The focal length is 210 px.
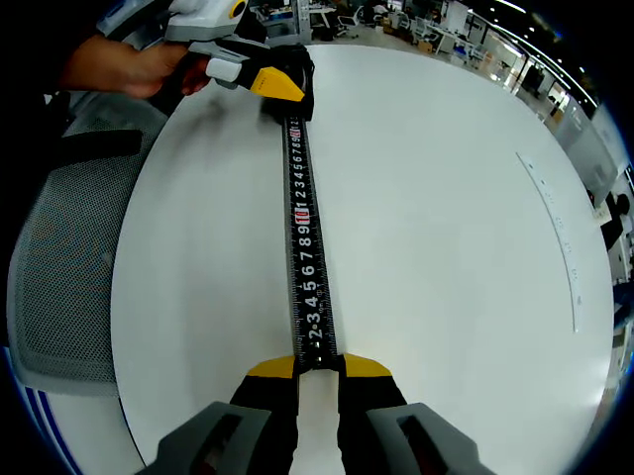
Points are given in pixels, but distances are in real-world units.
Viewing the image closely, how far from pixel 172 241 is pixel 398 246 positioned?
7.58 inches

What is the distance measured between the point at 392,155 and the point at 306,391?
215 mm

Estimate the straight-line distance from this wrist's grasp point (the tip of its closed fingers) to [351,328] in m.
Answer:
0.021

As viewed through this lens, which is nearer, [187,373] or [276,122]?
[187,373]

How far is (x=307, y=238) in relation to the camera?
13.4cm

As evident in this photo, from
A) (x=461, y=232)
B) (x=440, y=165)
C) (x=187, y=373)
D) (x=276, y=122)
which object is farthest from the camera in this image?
(x=276, y=122)

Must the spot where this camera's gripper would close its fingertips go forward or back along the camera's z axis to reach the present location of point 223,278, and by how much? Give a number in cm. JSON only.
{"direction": "forward", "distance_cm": 2.0}

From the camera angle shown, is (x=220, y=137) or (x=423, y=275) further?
(x=220, y=137)

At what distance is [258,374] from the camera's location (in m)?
0.080

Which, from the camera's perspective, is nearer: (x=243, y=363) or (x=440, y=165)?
(x=243, y=363)

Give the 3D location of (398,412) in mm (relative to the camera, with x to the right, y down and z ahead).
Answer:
(26, 53, 51)

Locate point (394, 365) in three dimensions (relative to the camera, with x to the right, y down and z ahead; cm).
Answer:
(5.2, 7.9, 12.4)

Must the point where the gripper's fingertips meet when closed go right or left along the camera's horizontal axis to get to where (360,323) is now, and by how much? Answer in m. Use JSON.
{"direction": "right", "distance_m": 0.023}

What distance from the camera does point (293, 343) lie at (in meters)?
0.130

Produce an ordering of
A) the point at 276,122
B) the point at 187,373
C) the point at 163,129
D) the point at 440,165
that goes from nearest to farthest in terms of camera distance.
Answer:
the point at 187,373, the point at 440,165, the point at 276,122, the point at 163,129

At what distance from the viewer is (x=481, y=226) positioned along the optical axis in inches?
6.22

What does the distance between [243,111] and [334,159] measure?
155 millimetres

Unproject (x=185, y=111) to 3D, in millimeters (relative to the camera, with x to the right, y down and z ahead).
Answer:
(-224, -234, 235)

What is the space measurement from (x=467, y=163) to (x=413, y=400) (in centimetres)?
24.4

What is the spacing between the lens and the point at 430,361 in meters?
0.123

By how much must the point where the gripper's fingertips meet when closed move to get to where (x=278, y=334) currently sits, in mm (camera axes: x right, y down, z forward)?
(-32, -6, 7)

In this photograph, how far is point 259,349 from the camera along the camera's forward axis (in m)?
0.129

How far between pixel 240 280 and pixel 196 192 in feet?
0.339

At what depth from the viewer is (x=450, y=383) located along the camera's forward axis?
11.6 centimetres

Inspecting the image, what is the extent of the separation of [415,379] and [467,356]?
4.9 centimetres

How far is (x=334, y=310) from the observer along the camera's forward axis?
0.137 metres

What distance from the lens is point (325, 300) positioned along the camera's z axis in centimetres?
12.1
